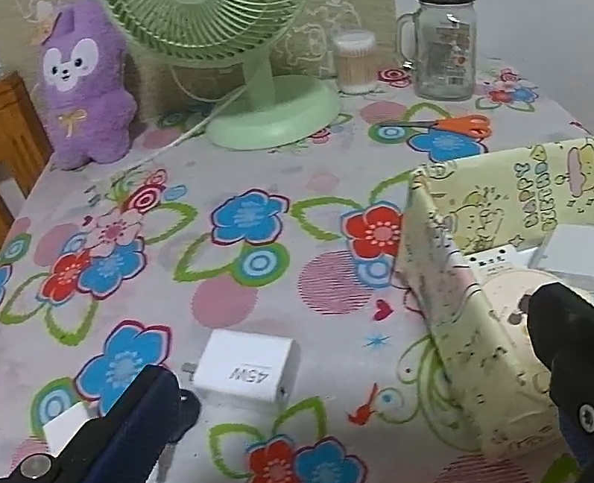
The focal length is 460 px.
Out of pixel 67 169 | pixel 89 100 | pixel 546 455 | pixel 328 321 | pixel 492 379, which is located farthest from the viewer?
pixel 67 169

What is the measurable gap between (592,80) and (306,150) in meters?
0.59

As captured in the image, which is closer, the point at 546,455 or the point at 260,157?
the point at 546,455

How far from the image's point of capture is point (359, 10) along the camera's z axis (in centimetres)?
58.7

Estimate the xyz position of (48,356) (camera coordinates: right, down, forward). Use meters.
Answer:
(-0.211, 0.094, 0.336)

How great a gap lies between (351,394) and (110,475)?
209mm

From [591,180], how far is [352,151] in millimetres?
255

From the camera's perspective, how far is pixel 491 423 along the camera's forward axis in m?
0.18

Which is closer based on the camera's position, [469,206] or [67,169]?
[469,206]

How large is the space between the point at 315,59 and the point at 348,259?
15.28 inches

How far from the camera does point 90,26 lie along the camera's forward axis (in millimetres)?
503

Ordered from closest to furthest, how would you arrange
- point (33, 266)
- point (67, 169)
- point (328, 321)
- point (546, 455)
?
point (546, 455) < point (328, 321) < point (33, 266) < point (67, 169)

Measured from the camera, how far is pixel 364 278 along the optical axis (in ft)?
1.11

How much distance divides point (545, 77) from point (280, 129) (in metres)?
0.49

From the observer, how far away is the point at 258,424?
0.27 metres

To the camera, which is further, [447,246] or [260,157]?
[260,157]

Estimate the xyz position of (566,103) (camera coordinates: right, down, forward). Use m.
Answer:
(0.484, -0.257, 0.704)

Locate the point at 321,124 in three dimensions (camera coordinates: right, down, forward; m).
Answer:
(0.027, -0.135, 0.522)

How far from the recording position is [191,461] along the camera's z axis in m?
0.26

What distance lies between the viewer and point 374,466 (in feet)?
0.76

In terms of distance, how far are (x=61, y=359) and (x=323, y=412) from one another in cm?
22.0

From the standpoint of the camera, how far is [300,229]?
0.40 m

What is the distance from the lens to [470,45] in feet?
1.58
